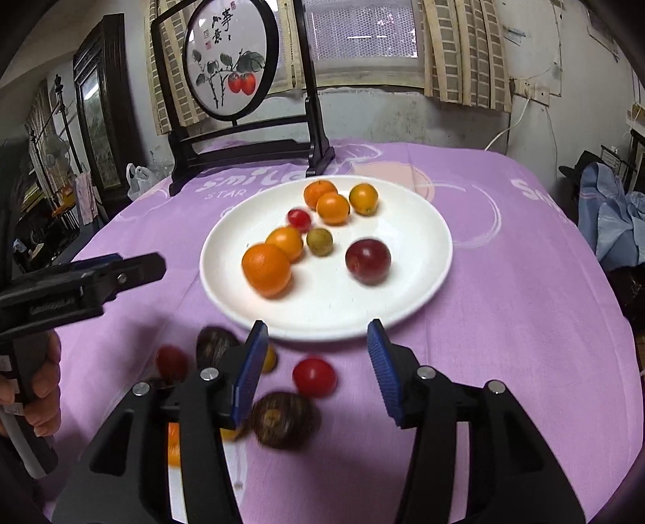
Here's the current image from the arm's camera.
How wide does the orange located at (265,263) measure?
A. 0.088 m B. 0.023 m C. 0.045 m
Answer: C. 0.045 m
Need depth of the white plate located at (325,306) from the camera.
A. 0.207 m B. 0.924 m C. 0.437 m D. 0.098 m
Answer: A. 0.207 m
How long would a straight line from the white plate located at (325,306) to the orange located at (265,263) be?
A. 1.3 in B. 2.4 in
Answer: B. 2.4 in
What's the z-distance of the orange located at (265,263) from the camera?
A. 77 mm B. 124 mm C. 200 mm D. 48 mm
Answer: C. 200 mm
